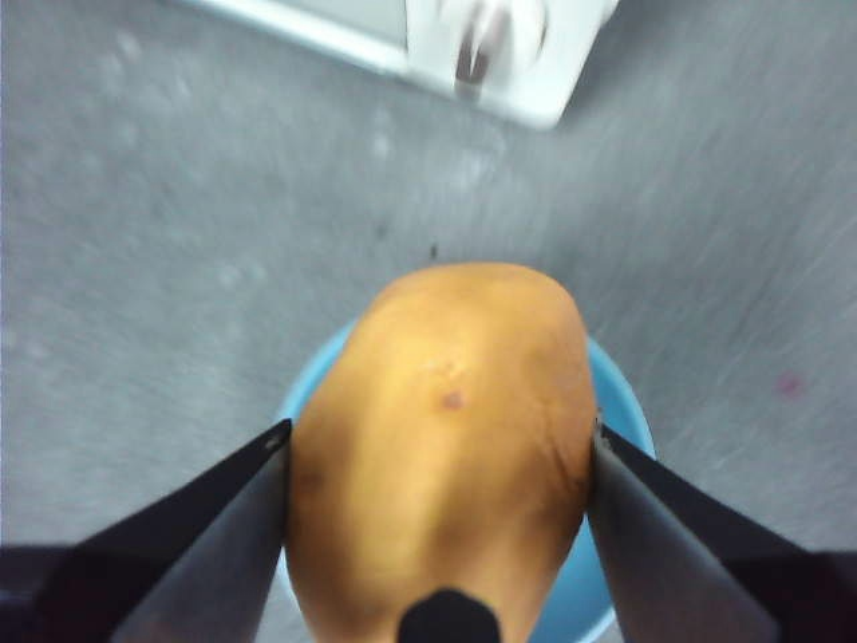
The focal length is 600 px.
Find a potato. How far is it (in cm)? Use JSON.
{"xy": [442, 441], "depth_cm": 9.6}
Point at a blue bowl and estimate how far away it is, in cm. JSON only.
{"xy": [579, 612], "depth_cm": 19.0}
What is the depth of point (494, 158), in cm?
26.9
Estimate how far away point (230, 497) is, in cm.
9.4
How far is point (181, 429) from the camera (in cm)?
24.3
